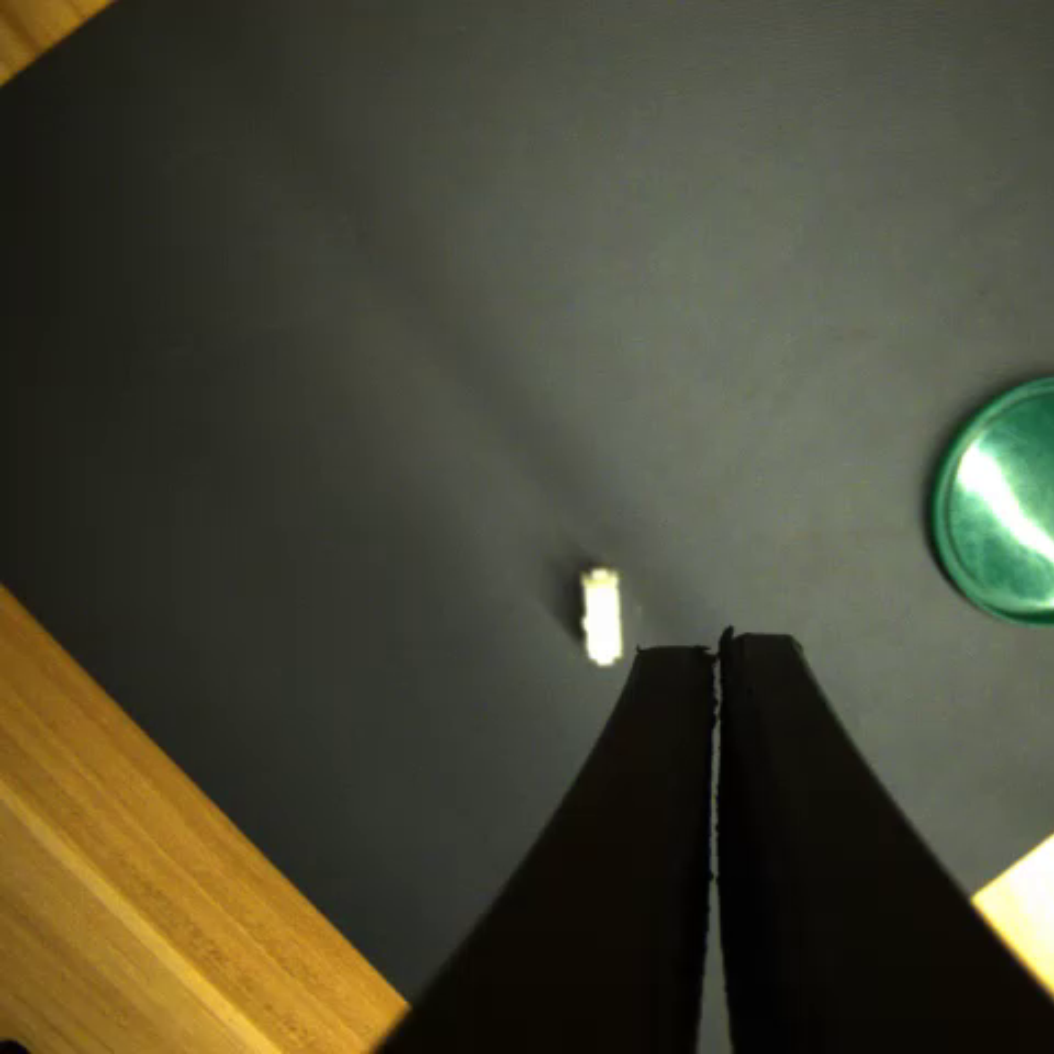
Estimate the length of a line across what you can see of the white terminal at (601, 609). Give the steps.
True size ≈ 2.7 cm
Opposite edges: (598, 567), (605, 666)
Apparent size = √((605 − 598)² + (666 − 567)²) = 99 px
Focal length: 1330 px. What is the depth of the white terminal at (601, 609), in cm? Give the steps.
Distance from the camera = focal length × true size / apparent size = 1330 × 2.7 / 99 = 36.3 cm
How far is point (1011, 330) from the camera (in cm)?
38.1
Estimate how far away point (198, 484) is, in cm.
35.1
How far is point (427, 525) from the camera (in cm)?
36.2
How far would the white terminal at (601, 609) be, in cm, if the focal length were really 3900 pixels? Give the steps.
Distance from the camera = focal length × true size / apparent size = 3900 × 2.7 / 99 = 106.4 cm
